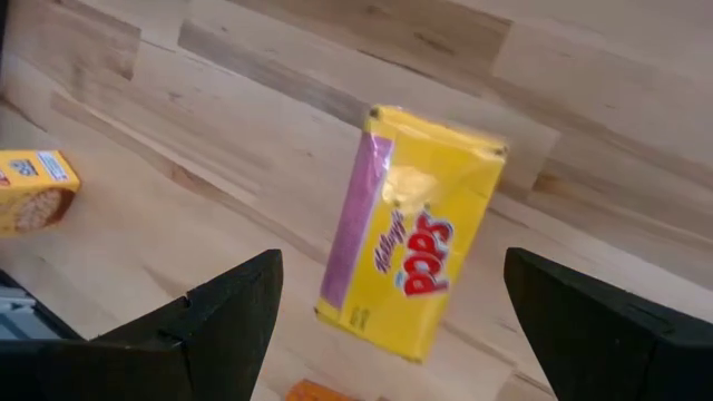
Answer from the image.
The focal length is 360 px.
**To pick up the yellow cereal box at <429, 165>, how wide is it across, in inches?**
1.5

